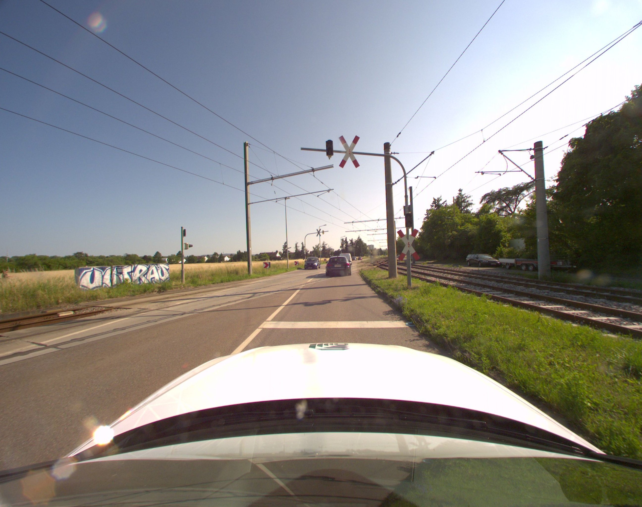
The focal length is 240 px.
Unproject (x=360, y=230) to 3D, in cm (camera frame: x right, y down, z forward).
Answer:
(601, -368, 4107)

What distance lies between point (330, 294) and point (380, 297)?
1911 millimetres

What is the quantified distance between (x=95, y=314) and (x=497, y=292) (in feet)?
44.1

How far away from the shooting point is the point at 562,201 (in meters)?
19.7

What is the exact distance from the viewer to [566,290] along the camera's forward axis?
8.79 meters

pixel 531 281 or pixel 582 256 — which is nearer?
pixel 531 281

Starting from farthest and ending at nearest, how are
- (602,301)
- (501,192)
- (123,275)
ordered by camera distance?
(501,192)
(123,275)
(602,301)

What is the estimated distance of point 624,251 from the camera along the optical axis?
49.6 ft

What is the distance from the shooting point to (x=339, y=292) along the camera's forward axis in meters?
9.66

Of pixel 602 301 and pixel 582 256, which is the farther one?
pixel 582 256

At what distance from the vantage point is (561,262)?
55.2 ft

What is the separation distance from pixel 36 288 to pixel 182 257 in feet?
17.6

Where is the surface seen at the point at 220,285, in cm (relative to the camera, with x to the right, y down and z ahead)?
(-612, 189, 1401)

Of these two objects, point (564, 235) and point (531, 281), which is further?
point (564, 235)

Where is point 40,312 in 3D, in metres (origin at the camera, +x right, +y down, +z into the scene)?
(-9.40, 1.97, 7.93)

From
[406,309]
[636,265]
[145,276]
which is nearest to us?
[406,309]

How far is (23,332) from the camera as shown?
4.99 m

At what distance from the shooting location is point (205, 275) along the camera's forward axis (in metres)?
15.9

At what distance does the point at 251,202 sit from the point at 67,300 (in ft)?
40.2

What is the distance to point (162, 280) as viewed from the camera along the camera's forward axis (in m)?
12.5

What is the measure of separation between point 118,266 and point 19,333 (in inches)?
323

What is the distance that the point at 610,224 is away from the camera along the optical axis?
1481 cm

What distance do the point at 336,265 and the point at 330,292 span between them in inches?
274
